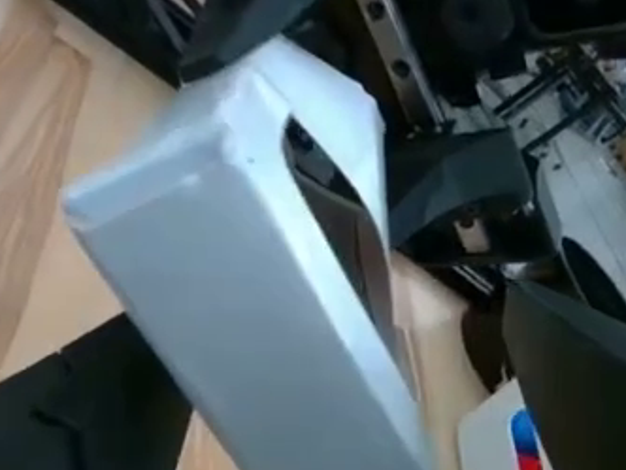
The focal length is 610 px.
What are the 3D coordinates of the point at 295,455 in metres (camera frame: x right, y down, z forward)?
(-0.002, 0.026, 0.075)

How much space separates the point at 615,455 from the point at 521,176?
121mm

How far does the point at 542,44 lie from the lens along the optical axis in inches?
7.47

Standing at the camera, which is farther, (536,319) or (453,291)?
(453,291)

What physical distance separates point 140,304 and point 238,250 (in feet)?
0.04

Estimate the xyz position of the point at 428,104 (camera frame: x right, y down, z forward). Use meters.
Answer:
(0.037, -0.042, 0.195)

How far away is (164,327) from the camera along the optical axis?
0.07 metres

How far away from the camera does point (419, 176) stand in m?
0.17

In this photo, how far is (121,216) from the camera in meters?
0.06

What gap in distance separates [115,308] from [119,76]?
178 millimetres

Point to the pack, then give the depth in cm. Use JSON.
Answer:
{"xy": [261, 310], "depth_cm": 6.5}

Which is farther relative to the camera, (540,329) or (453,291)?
(453,291)

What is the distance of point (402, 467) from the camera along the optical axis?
76 mm

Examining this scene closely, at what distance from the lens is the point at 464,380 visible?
1.726 feet

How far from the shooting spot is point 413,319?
1.705ft

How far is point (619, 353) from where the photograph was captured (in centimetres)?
7.7

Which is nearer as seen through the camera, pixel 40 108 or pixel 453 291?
pixel 40 108
